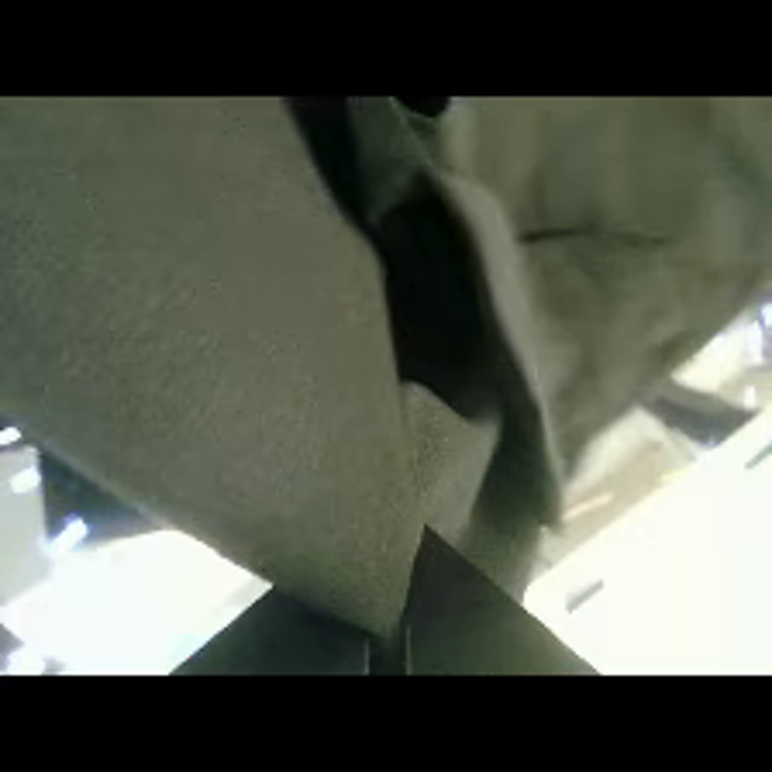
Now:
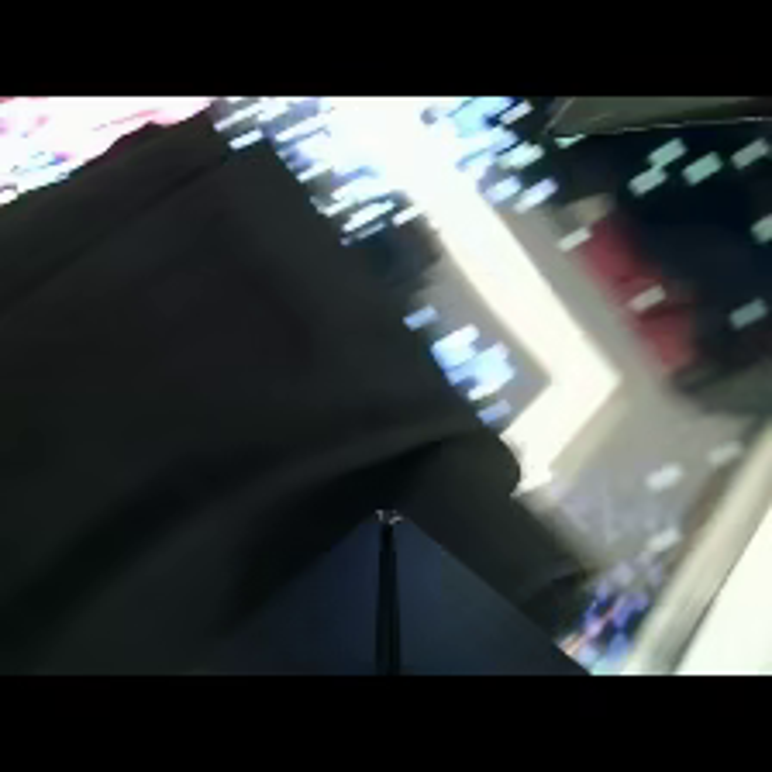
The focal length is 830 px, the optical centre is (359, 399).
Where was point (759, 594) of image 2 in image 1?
out of view
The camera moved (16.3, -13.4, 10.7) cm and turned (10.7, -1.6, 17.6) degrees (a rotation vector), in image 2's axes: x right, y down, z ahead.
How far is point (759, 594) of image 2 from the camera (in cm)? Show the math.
In image 1: out of view, so can't triangulate
Depth: about 43.6 cm
